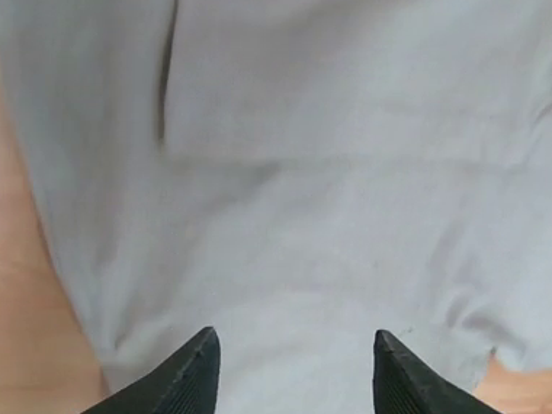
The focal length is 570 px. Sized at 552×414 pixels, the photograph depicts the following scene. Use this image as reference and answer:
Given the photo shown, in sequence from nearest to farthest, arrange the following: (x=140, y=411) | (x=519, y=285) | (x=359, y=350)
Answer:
(x=140, y=411), (x=359, y=350), (x=519, y=285)

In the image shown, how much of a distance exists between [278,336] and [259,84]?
0.111 metres

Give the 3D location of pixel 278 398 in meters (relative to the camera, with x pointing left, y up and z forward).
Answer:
(-0.001, -0.093, 0.269)

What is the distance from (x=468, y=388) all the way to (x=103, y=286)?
222 millimetres

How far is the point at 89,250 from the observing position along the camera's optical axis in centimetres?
21.1

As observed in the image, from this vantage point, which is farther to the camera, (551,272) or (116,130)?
(551,272)

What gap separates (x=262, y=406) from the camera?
269 mm

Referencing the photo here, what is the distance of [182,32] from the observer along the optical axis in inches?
7.55

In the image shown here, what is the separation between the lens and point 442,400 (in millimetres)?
92

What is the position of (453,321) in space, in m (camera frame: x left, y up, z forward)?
(-0.095, -0.061, 0.294)

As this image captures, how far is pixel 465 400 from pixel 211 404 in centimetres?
6.0

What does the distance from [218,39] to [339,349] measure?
0.150 meters

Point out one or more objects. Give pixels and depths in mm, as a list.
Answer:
- tan cloth (406, 130): 236 mm

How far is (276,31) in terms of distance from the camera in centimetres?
20.1

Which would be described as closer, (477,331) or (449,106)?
(449,106)

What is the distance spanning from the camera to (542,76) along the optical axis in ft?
0.820

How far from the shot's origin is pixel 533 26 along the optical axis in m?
0.238

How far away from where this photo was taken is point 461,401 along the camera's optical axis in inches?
3.60
